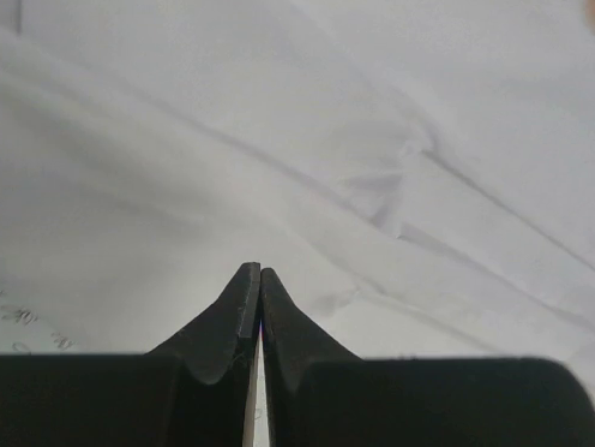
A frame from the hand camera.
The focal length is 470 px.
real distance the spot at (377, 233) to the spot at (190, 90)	12.2 centimeters
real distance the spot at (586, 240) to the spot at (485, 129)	15.1 centimeters
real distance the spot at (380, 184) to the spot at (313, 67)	6.9 centimeters
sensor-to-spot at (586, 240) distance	34.8 centimeters
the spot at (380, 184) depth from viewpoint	23.6 centimeters
